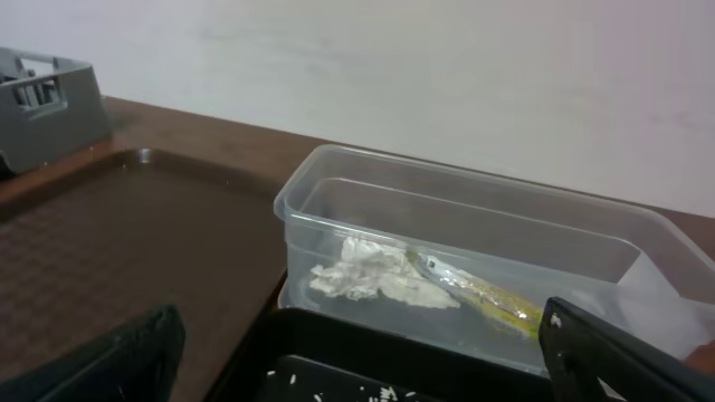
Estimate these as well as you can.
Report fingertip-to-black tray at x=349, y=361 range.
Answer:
approx. 18.1 cm
